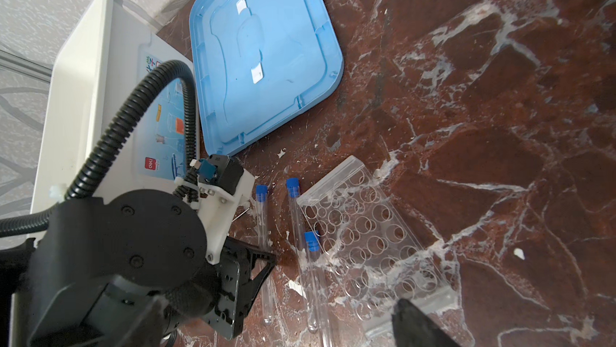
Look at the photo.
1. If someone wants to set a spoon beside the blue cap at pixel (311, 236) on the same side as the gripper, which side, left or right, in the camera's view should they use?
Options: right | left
left
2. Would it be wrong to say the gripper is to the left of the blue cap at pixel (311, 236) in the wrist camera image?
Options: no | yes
no
